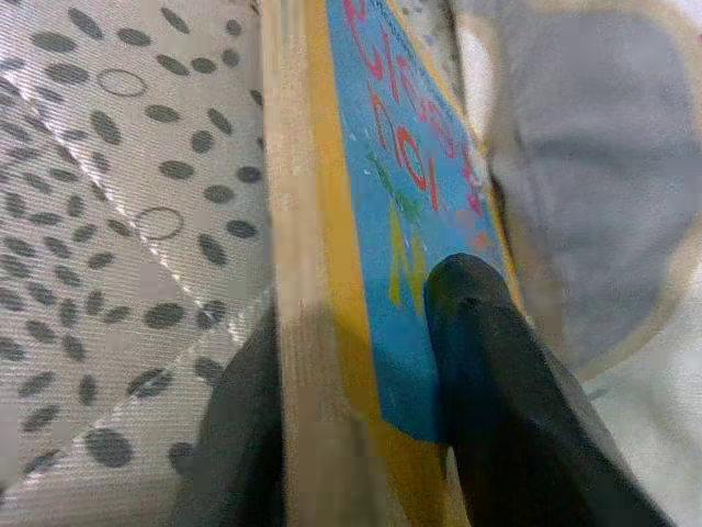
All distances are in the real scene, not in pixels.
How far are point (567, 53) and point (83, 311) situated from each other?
0.689ft

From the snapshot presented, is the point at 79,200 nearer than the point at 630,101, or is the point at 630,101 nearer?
the point at 79,200

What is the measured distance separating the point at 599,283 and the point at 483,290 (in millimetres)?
116

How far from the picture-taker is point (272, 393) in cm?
7.0

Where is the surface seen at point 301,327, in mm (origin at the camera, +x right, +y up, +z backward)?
(-8, -10, -68)

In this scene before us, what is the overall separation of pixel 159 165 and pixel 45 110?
2.2 centimetres

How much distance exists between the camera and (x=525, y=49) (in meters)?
0.222

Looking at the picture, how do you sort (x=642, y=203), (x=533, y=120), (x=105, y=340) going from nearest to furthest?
(x=105, y=340) → (x=642, y=203) → (x=533, y=120)

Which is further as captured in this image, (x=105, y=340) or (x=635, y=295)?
(x=635, y=295)

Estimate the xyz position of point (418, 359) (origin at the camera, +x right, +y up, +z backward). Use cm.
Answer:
(1.2, -1.8, -8.3)

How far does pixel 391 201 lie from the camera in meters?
0.105

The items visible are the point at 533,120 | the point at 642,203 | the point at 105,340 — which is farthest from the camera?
the point at 533,120

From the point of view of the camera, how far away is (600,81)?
180 mm

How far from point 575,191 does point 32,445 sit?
0.193 metres

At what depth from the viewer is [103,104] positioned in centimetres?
9.2

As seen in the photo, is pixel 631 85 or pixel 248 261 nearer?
pixel 248 261

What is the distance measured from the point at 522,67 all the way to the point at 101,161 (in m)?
0.205

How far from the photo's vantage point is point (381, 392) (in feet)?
0.227

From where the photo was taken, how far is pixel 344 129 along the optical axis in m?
0.097

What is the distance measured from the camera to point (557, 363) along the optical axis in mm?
69

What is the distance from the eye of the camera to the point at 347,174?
0.091 m

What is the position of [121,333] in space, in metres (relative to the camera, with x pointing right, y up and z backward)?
(-0.041, -0.012, -0.078)

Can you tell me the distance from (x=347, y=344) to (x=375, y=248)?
1.05 inches
